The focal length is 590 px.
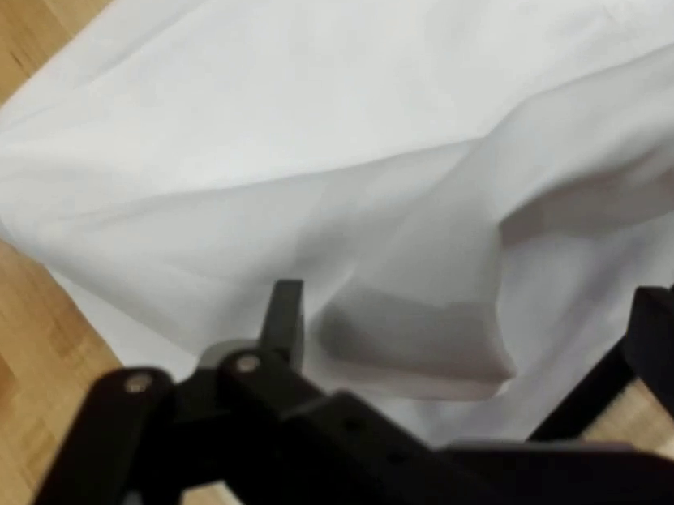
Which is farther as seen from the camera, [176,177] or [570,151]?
[176,177]

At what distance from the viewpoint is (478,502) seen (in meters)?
0.072

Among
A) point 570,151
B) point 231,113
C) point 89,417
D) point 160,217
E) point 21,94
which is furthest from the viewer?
point 21,94

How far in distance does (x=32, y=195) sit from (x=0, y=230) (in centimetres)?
2.3

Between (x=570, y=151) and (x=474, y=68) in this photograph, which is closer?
(x=570, y=151)

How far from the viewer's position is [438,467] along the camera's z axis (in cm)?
8.0

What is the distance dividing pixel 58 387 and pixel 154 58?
16.6cm

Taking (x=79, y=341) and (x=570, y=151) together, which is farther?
(x=79, y=341)

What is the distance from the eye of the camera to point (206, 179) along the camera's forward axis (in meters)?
0.266

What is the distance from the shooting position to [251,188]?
19.7 cm

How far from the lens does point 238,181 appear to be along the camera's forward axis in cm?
26.3

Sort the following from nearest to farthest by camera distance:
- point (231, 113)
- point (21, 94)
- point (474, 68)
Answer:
1. point (474, 68)
2. point (231, 113)
3. point (21, 94)

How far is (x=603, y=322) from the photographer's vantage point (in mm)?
218

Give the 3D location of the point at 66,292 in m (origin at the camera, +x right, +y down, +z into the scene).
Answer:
(-0.134, 0.020, 0.301)

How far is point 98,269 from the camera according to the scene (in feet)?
0.710

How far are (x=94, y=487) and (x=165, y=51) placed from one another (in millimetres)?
236

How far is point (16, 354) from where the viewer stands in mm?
308

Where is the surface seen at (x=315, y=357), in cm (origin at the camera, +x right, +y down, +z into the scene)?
(-0.6, 3.2, 18.3)

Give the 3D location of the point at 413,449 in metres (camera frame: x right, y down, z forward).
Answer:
(0.011, 0.028, 0.085)

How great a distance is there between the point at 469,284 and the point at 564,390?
116 mm

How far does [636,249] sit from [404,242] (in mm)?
123

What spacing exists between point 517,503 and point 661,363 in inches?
3.17

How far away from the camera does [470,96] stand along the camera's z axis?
0.236 meters
